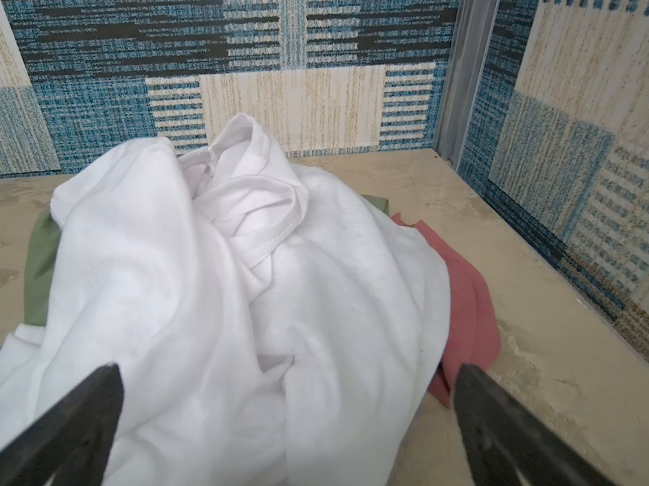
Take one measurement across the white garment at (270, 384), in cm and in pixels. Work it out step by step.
Real size ≈ 17.5 cm
Opposite edges: (52, 280), (398, 445)
Apparent size = sqrt((398 - 52)^2 + (445 - 280)^2) = 383 px
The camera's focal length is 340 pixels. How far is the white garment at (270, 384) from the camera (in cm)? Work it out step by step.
Distance from the camera = focal length * real size / apparent size = 340 * 17.5 / 383 = 15.5 cm
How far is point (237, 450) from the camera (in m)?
0.130
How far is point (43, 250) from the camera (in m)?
0.200
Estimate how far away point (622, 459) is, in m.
0.184
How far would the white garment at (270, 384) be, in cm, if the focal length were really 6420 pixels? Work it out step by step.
Distance from the camera = focal length * real size / apparent size = 6420 * 17.5 / 383 = 293.3 cm
